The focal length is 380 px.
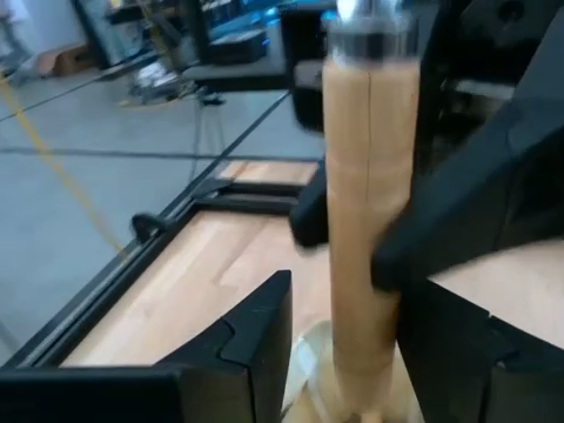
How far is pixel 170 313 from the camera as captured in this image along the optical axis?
48.4 centimetres

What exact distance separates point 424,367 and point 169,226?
57.0cm

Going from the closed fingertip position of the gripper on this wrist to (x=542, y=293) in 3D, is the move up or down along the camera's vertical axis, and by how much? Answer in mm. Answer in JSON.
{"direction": "down", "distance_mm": 71}

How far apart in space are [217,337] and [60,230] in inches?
105.64

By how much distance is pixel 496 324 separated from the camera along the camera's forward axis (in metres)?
0.069

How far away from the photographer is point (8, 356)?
1599mm

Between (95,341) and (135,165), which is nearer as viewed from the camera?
(95,341)

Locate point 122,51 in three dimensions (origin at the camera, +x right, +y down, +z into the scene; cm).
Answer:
(-192.4, -194.6, 470.6)

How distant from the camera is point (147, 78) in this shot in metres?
4.587

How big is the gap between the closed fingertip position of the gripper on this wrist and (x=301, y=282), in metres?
0.386

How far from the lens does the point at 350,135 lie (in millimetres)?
66

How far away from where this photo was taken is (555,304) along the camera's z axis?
0.392 m

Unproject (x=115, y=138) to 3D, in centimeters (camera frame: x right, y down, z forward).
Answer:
(-155.8, -69.1, 365.5)

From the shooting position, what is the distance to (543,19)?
0.343 ft

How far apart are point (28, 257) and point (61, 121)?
2.751 metres

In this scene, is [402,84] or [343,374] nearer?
[402,84]

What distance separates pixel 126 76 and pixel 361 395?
5.840m

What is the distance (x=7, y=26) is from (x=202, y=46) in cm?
620.3

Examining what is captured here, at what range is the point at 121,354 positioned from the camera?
44.3 cm

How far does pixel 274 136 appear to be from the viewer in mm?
3158

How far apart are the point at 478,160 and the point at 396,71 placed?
30 mm

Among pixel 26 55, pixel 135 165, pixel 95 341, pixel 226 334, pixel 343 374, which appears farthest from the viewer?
pixel 26 55

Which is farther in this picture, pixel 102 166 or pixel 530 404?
pixel 102 166

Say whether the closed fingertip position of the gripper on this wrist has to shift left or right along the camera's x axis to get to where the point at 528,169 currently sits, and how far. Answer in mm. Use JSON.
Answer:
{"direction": "right", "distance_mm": 38}

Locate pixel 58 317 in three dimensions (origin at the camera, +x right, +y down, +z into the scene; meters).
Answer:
(-1.004, 0.478, 1.746)

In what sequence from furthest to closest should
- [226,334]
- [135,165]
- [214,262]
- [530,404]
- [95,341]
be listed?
[135,165] → [214,262] → [95,341] → [226,334] → [530,404]

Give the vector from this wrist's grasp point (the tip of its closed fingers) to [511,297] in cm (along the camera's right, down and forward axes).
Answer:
(24.2, 7.7, 30.3)
